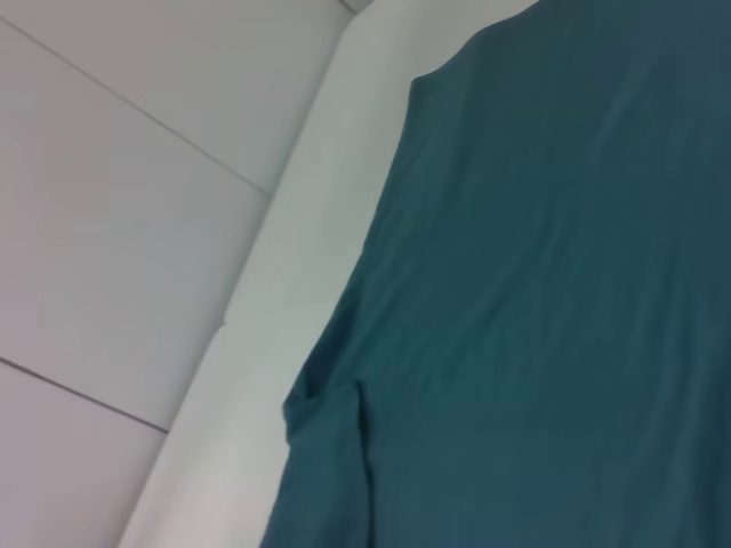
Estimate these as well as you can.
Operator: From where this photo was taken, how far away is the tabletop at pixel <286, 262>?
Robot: 86.9 cm.
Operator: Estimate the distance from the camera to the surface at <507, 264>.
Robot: 50.9 cm.
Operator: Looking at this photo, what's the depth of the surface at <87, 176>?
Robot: 91.1 cm.
